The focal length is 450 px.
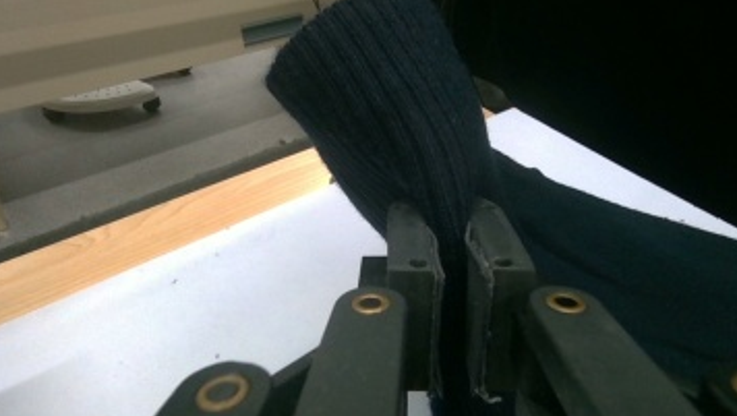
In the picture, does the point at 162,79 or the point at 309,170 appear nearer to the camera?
the point at 309,170

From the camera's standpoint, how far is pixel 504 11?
1448mm

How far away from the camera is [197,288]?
1.206 ft

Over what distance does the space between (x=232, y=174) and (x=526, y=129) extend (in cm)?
111.7

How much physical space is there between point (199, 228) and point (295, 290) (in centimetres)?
14.2

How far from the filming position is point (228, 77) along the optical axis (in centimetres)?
200.9

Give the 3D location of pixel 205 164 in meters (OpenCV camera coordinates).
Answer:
(-0.541, -0.146, 1.527)

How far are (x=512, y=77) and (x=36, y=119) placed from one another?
5.751 feet

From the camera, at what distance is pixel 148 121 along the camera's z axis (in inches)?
67.81

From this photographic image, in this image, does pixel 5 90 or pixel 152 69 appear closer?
pixel 5 90

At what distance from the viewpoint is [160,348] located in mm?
328

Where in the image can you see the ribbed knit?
[390,104]

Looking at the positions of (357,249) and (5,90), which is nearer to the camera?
(357,249)

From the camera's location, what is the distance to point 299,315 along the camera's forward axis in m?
0.35

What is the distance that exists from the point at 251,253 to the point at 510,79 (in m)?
1.39

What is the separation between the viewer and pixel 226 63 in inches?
83.36

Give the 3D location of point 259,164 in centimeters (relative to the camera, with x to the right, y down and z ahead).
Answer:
(-36.1, -14.6, 152.0)

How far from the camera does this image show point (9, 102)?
1.15 m
